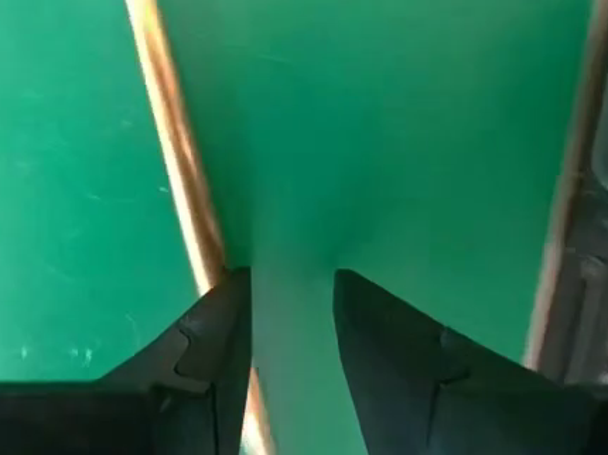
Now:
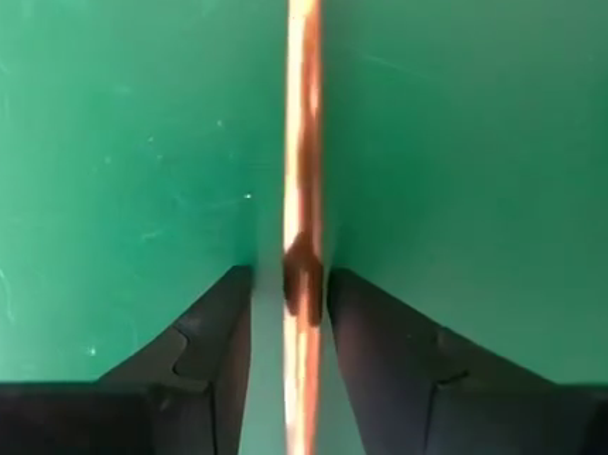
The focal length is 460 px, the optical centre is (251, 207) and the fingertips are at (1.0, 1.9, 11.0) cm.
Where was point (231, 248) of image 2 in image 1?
[155, 242]
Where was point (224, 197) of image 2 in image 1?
[139, 191]
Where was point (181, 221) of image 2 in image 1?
[99, 218]
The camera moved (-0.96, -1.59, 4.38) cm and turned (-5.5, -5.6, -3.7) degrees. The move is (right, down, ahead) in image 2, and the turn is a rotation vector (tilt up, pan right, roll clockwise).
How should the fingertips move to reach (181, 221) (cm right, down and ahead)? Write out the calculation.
Match in image 1: (99, 218)
Lens distortion: small
Corrected for the turn = (99, 218) rotated by (5.5, 5.6, 3.7) degrees = (148, 166)
Disparity in y = 166 - 221 = -55 px
Pixels from centre = 166 - 207 = -41 px
Depth = (focal length * move down - pixels from centre * move ahead) / disparity = (460 * (-1.59) - (-41) * 4.38) / (-55) = (-731.4 - (-179.58)) / (-55) = -551.82 / (-55) = 10.0 cm
Right of the camera = (x - centre x) * depth / focal length = (181 - 251) * 10.0 / 460 = -1.5 cm
Down from the camera = (y - centre y) * depth / focal length = (221 - 207) * 10.0 / 460 = 0.3 cm
From the fingertips = (right, down, depth) - fingertips = (-1.5, 0.3, 10.0) - (1.0, 1.9, 11.0) = (-2.5, -1.6, -1.0) cm
Is that point where the fingertips would close? no
